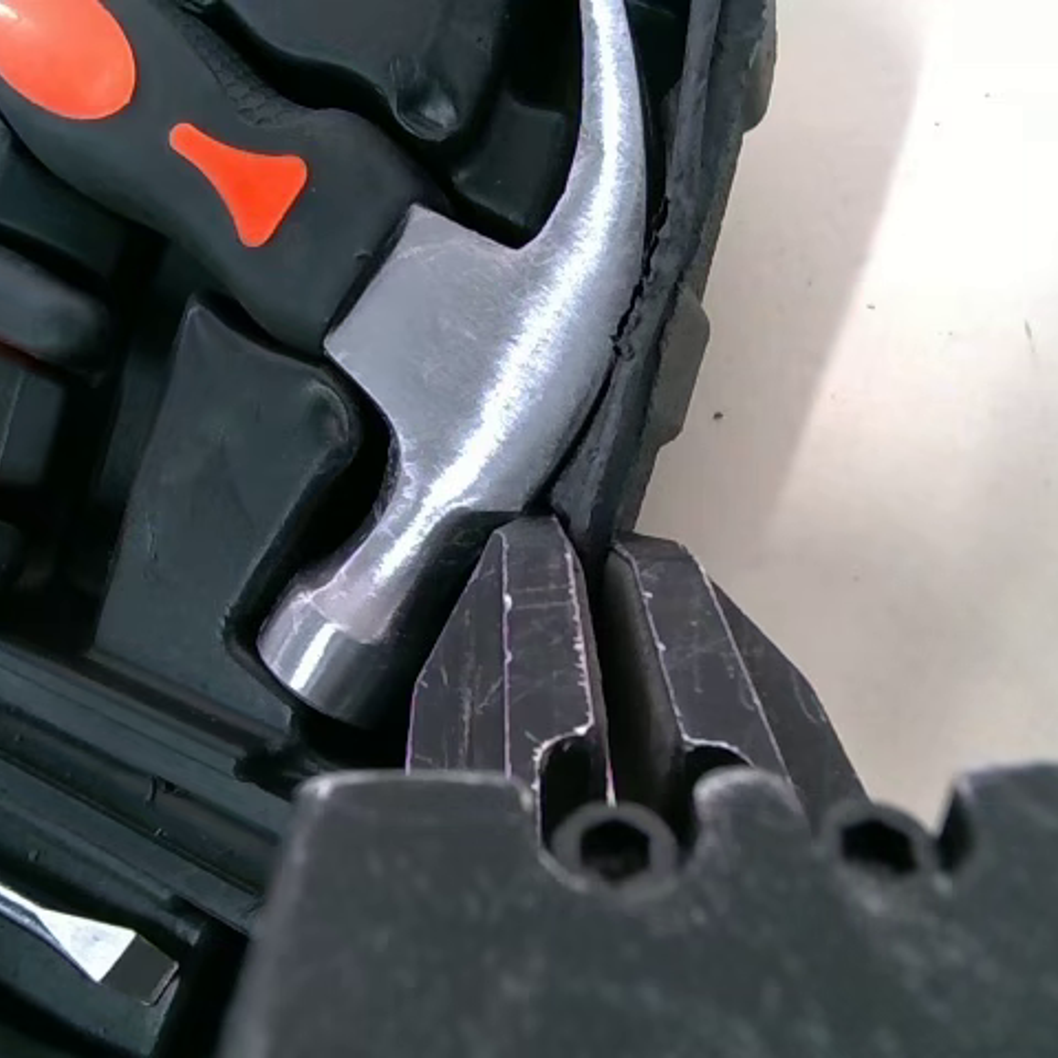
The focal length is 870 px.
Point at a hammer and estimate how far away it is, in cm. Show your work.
Position in the image: (488, 375)
Edges: (269, 666), (641, 98)
Span in pixels = sqrt((641 - 269)**2 + (666 - 98)**2) = 679 px
True span ~ 7.3 cm
Distance = focal length * true span / span in pixels = 870 * 7.3 / 679 = 9.4 cm
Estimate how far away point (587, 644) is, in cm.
6.7
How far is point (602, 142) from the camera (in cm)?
9.0
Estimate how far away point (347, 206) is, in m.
0.110
